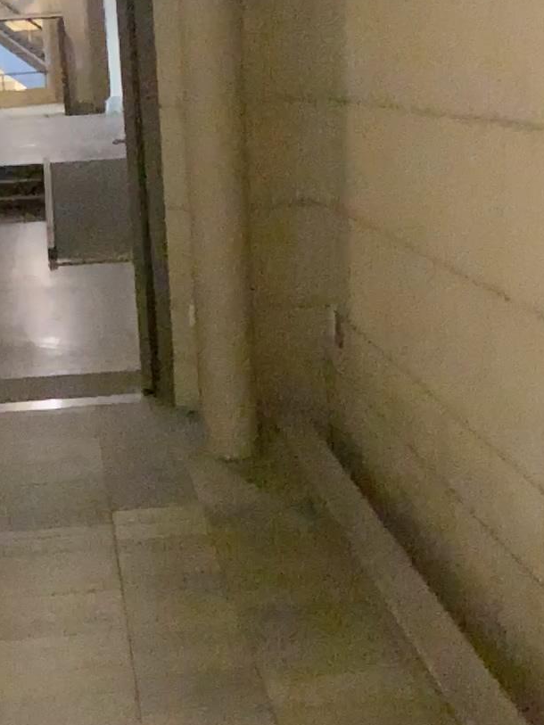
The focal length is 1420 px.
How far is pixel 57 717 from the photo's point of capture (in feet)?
10.4

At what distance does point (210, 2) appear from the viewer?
4895 mm

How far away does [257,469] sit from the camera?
4954mm

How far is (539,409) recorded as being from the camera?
3.24 meters

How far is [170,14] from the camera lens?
4.89 m

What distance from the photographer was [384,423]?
4666 mm

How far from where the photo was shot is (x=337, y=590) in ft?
12.8

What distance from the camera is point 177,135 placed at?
4985 mm

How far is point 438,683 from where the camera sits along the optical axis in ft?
10.7
